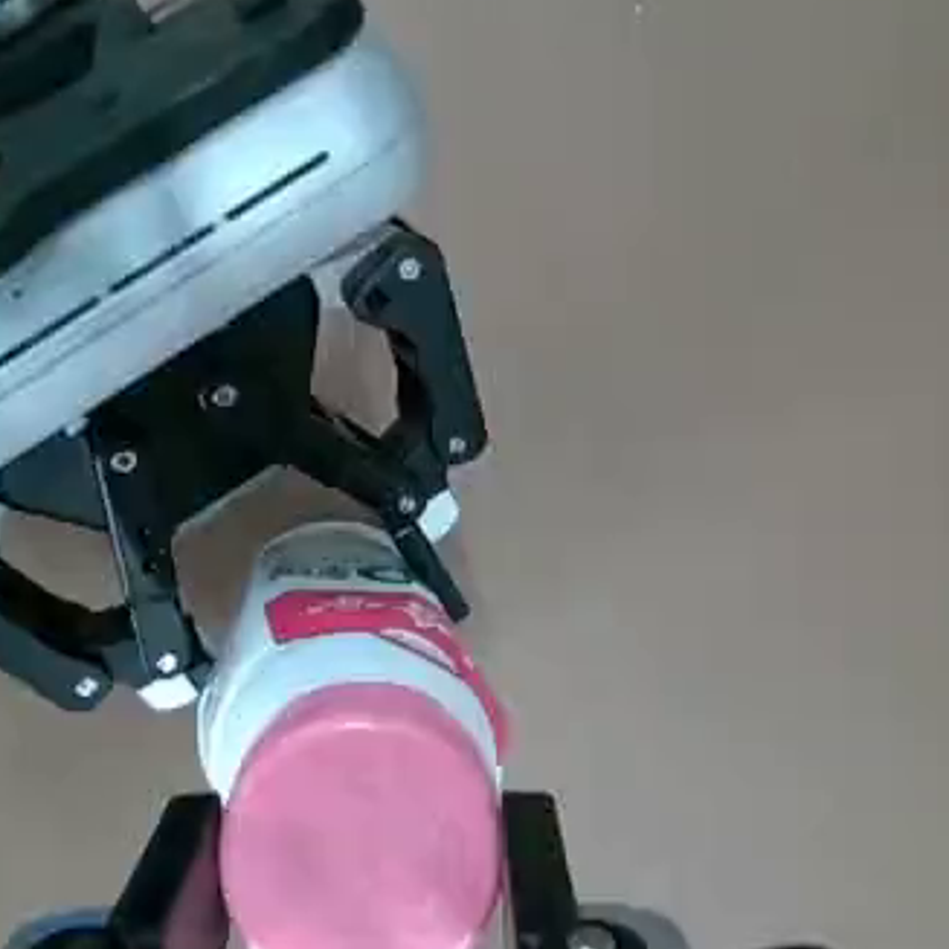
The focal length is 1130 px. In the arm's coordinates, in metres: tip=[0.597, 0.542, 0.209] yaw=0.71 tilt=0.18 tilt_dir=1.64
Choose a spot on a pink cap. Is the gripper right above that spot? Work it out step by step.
Pink cap: pixel (358, 834)
Where the gripper would land: (369, 839)
Error right in the picture ~ -0.002 m
Error up in the picture ~ 0.004 m
Picture right, in the arm's axes = (cos(yaw), sin(yaw)) = (cos(0.71), sin(0.71)) = (0.758, 0.652)
Picture up, in the arm's axes = (-sin(yaw), cos(yaw)) = (-0.652, 0.758)
Move = error right * picture right + error up * picture up = -0.002 * (0.758, 0.652) + 0.004 * (-0.652, 0.758) = (-0.004, 0.002) m
New position = tip + move = (0.597, 0.542) + (-0.004, 0.002) = (0.593, 0.544) m
Length of the move = sqrt((-0.004)**2 + 0.002**2) = 0.004 m
Lined up (within 0.02 m)? 0.004 < 0.02, so yes
